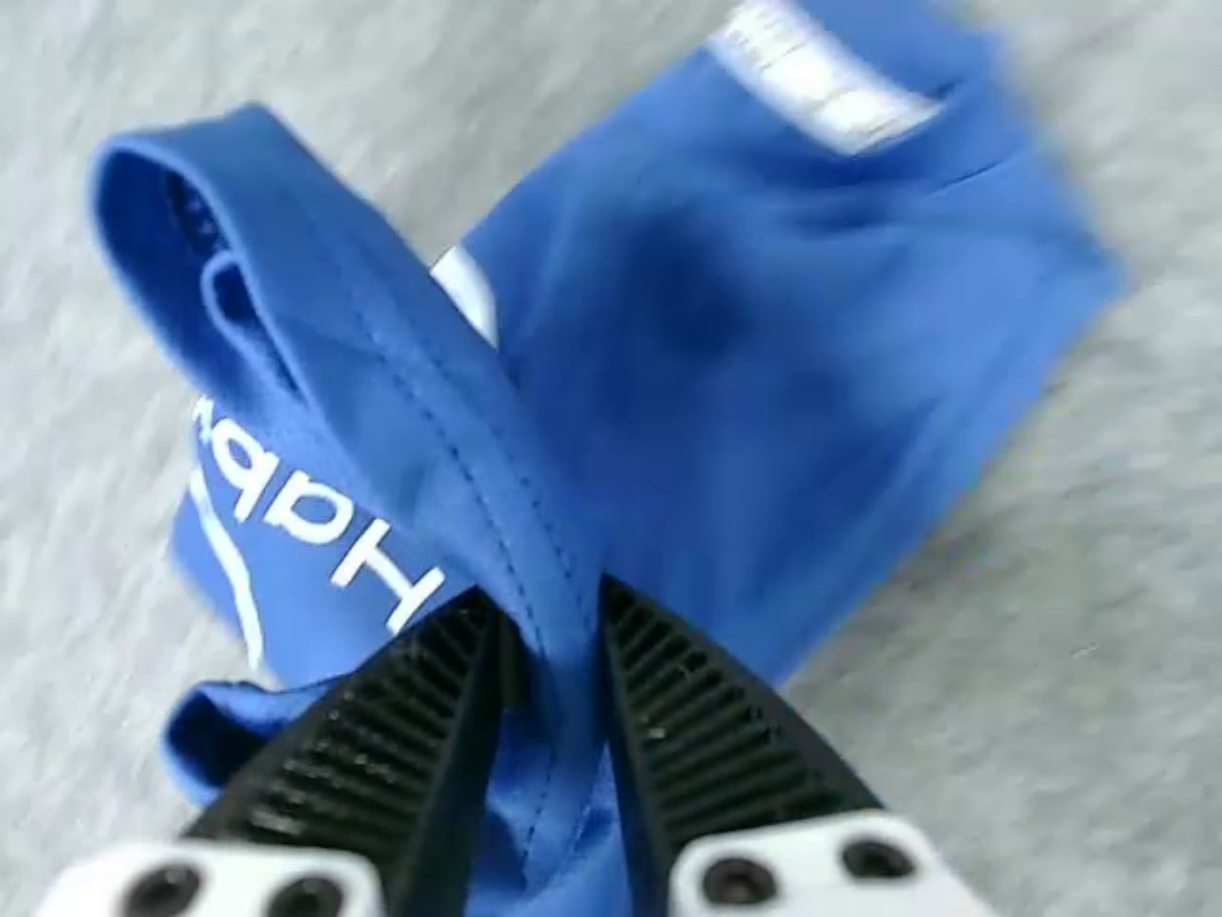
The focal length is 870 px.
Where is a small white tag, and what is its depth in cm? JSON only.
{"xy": [778, 52], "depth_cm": 19.6}
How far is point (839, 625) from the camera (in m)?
0.200
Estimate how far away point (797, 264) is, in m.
0.183
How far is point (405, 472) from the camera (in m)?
0.113
